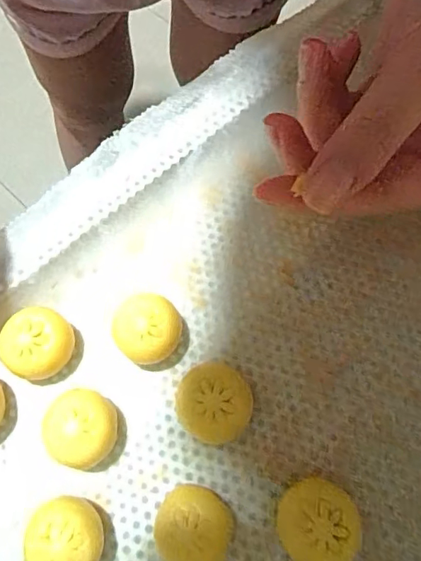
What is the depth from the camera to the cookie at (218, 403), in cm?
19.2
